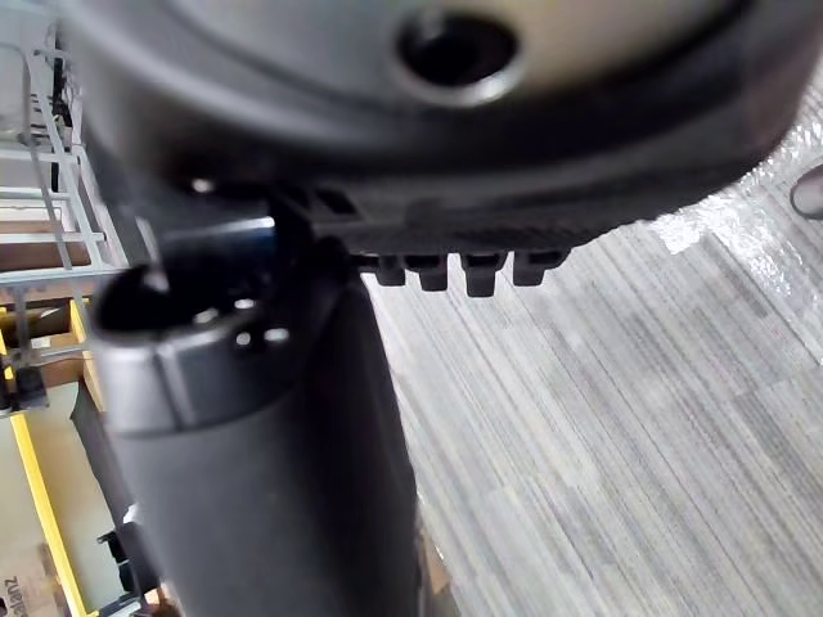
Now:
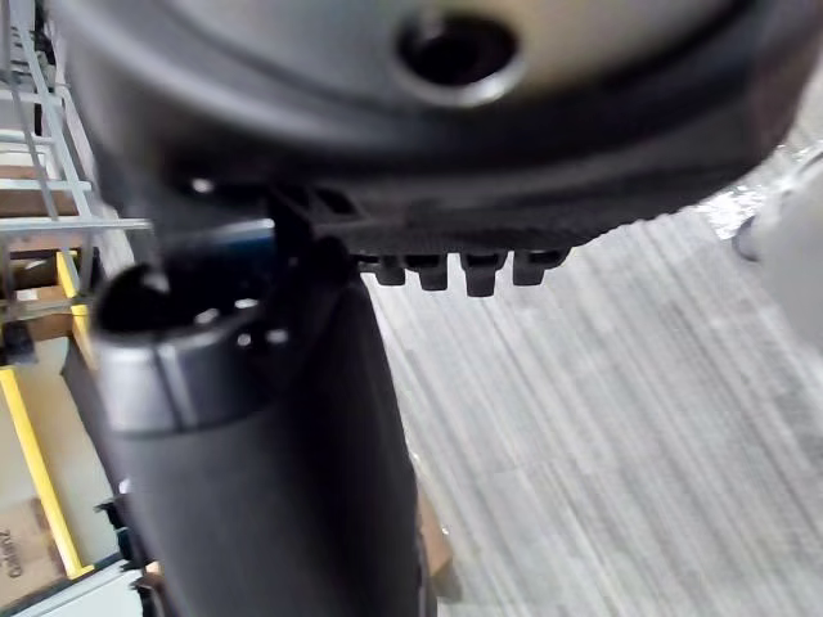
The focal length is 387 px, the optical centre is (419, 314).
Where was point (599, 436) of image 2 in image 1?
[576, 447]
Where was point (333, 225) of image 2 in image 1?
on the gripper
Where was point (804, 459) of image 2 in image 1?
[761, 457]
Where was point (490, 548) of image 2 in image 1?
[487, 571]
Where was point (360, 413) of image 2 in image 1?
on the gripper
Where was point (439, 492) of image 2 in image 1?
[435, 517]
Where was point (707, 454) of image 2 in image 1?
[674, 457]
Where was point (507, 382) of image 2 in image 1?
[489, 400]
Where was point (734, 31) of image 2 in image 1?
on the gripper
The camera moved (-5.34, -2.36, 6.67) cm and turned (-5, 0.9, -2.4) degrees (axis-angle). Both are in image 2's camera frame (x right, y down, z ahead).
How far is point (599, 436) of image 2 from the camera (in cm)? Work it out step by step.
Match in image 1: (576, 447)
Lens distortion: small
Without the rotation = (576, 447) rotated by (5, -0.9, 2.4) degrees = (560, 416)
Shift in x = 560 - 599 = -39 px
Pixels from centre = 560 - 419 = 141 px
Depth = (focal length * move right - pixels from centre * move ahead) / shift = (387 * (-5.34) - 141 * 6.67) / (-39) = (-2066.58 - 940.47) / (-39) = -3007.05 / (-39) = 77.1 cm
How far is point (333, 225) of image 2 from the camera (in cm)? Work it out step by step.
Match in image 1: it moves with the camera, so can't triangulate
Depth ~ 6.2 cm
